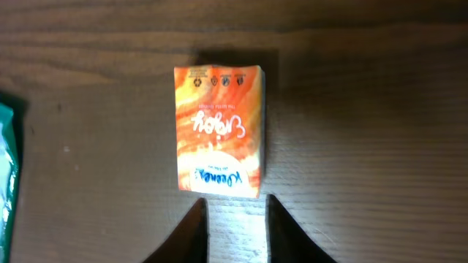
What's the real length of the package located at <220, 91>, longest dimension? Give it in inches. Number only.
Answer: 2.8
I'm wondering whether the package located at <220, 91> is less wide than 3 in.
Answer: Yes
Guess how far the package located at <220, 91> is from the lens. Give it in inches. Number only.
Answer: 5.1
